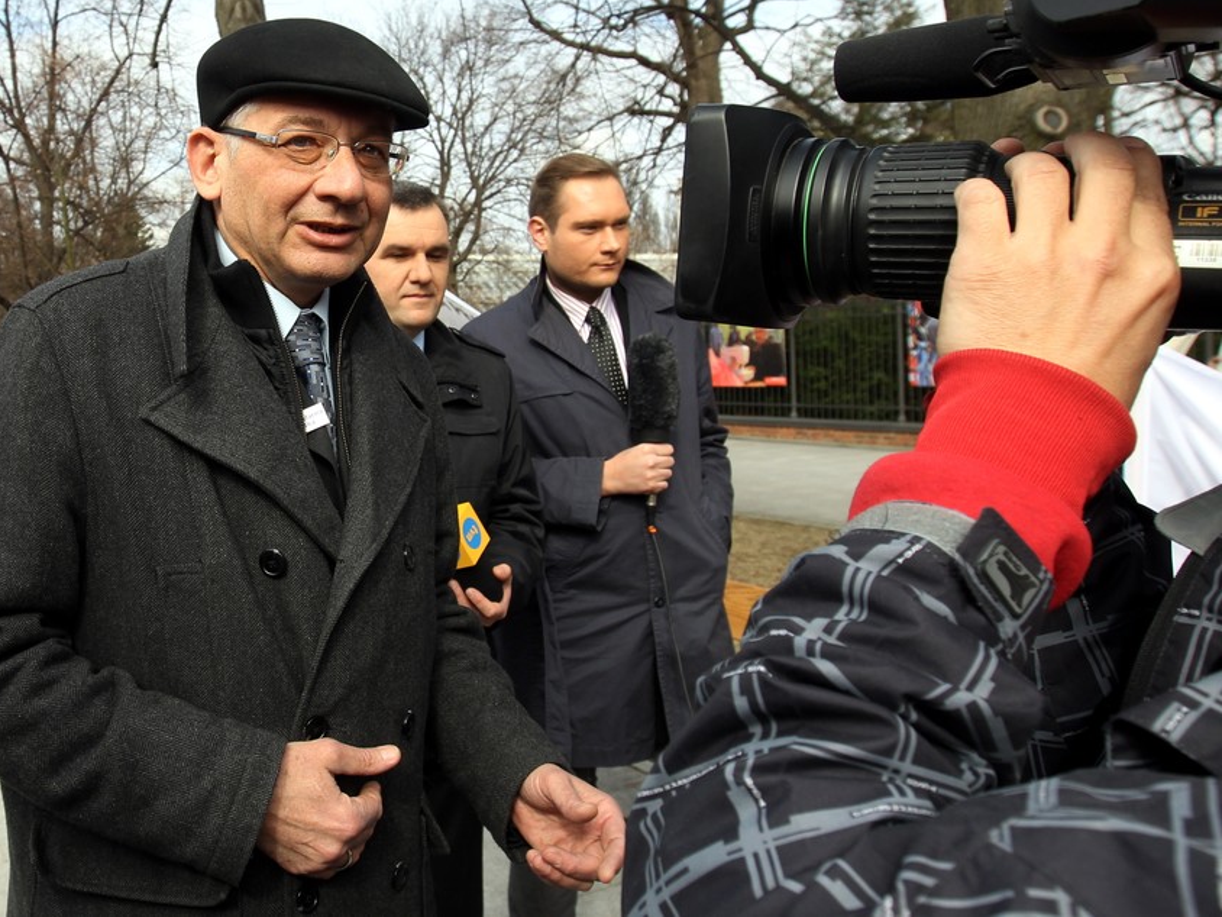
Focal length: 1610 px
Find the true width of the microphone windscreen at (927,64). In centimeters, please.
I'd estimate 4.7 cm.

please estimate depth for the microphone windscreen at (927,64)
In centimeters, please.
The camera is 103.9 cm from the microphone windscreen at (927,64).

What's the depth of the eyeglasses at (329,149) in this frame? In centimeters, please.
I'd estimate 147.6 cm.

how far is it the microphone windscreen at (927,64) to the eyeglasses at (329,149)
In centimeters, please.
The distance is about 62.1 cm.

